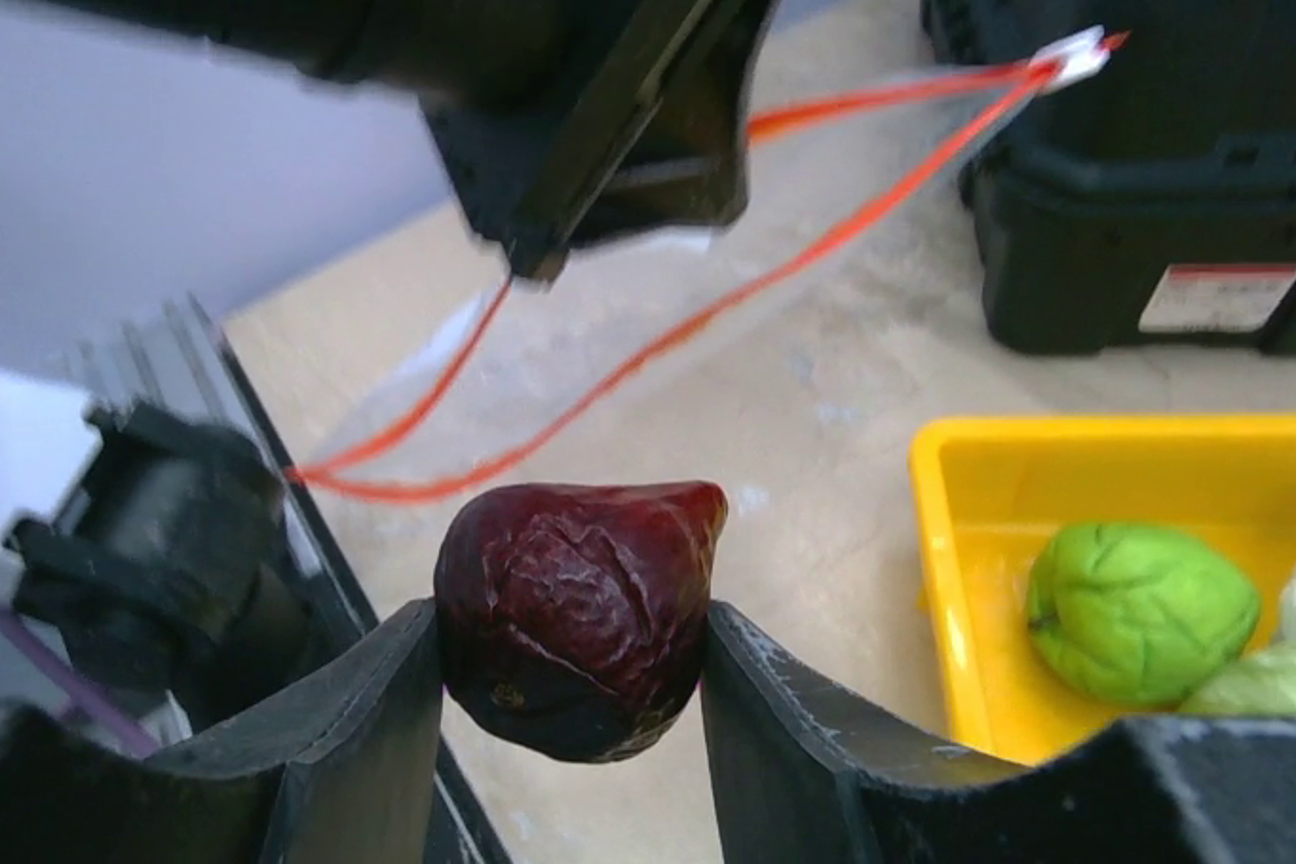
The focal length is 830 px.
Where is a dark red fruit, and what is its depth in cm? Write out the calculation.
Position in the image: (578, 589)
Opposite edges: (580, 485), (580, 762)
Apparent size = 762 - 485 = 277 px
True size ≈ 4.4 cm
Distance = focal length × true size / apparent size = 830 × 4.4 / 277 = 13.2 cm
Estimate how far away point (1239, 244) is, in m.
0.346
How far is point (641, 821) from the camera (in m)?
0.323
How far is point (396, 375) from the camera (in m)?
0.504
